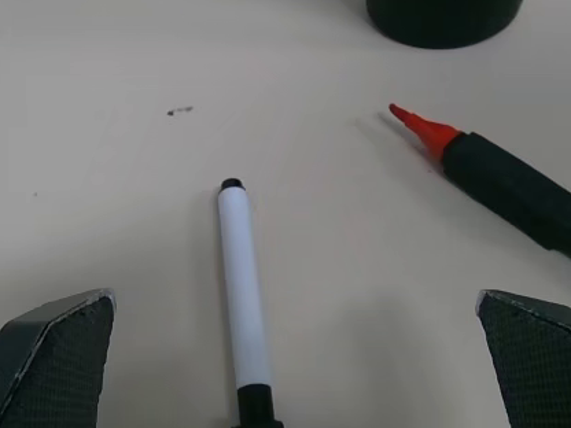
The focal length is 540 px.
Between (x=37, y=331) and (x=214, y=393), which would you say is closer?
(x=37, y=331)

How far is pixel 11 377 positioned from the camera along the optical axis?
0.203 ft

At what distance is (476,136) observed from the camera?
17.2cm

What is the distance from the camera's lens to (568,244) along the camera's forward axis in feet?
0.511

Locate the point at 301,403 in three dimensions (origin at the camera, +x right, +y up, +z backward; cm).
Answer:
(0.4, -4.7, -13.1)

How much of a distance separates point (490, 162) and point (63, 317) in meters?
0.133

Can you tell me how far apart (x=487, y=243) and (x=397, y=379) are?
0.053 meters

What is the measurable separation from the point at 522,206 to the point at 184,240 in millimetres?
99

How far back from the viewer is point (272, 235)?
0.164 metres

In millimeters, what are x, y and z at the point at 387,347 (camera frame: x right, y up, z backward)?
(26, -34, -138)

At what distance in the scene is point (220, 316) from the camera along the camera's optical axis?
0.148 m

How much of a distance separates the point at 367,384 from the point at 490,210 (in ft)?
0.229

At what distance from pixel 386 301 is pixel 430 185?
46 millimetres

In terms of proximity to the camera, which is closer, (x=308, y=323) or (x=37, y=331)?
(x=37, y=331)

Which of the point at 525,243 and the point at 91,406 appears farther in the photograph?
the point at 525,243

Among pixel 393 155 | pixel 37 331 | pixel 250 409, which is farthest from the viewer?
pixel 393 155

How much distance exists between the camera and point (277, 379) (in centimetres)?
13.5

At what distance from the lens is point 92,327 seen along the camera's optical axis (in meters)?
0.089

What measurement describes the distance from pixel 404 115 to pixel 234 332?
93 millimetres

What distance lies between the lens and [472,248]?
0.159m

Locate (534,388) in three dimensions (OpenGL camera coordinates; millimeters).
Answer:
(38, -27, -84)

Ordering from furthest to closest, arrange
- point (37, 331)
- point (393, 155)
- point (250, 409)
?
point (393, 155) → point (250, 409) → point (37, 331)

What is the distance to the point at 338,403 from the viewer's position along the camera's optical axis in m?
0.130
